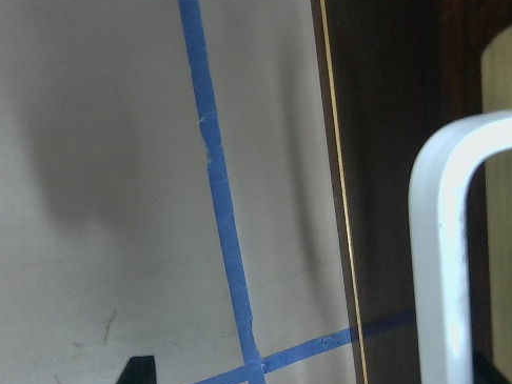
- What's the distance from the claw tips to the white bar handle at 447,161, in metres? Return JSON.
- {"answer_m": 0.083}
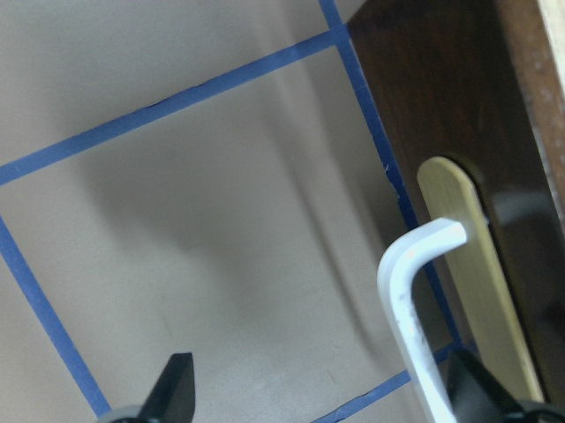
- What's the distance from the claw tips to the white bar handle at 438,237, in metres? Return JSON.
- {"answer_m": 0.071}
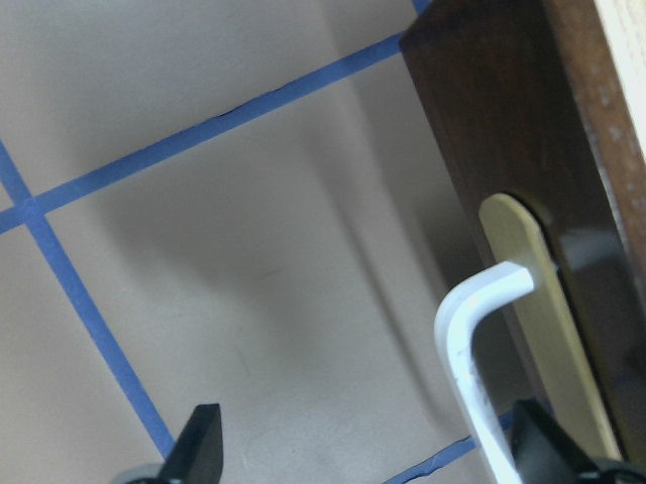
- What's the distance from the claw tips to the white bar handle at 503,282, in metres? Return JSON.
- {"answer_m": 0.064}
